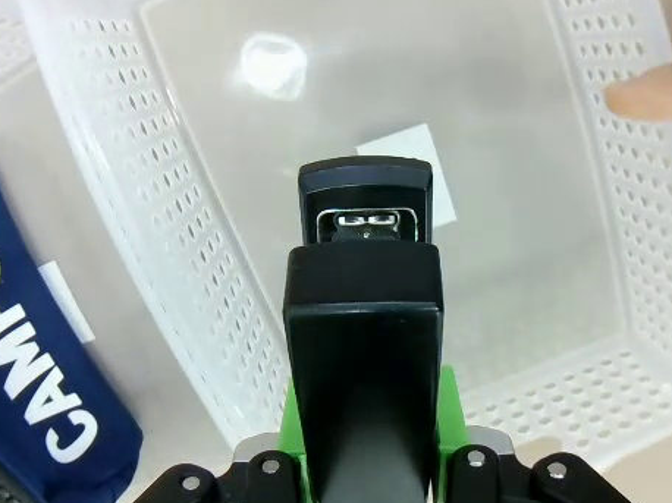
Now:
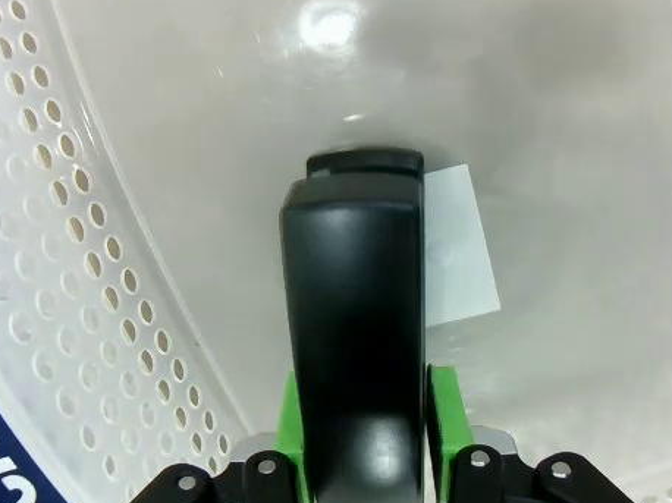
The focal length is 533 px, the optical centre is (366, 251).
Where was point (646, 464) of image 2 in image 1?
[580, 342]
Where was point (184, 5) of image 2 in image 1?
[245, 29]
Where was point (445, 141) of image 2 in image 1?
[413, 110]
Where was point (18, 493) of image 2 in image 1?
[81, 427]
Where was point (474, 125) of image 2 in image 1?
[431, 99]
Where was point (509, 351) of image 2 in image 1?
[467, 250]
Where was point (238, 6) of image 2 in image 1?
[282, 30]
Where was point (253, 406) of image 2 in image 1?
hidden
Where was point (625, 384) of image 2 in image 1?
[551, 273]
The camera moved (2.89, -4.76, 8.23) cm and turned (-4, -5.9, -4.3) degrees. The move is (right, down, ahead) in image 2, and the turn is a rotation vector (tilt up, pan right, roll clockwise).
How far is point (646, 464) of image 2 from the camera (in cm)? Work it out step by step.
Match in image 1: (580, 342)
Lens distortion: too large to triangulate
Estimated depth ~ 19.2 cm
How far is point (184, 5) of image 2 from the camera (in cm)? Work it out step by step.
Match in image 1: (245, 29)
Lens distortion: too large to triangulate
Estimated depth ~ 13.7 cm
